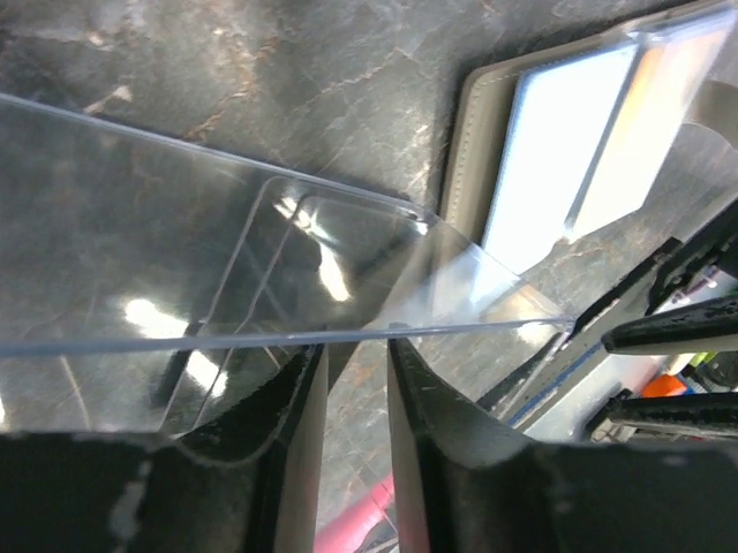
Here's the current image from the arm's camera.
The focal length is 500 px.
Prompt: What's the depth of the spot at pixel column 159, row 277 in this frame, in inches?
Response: 4.8 inches, roughly.

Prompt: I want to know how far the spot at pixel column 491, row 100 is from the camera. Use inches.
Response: The spot at pixel column 491, row 100 sits about 5.8 inches away.

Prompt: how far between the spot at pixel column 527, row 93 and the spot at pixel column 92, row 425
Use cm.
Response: approx 15.7 centimeters

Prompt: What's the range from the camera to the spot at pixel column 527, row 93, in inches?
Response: That's 5.8 inches.

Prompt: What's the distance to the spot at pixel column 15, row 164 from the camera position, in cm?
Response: That's 8.9 centimeters.

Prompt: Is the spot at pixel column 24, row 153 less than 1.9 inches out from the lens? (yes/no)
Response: No

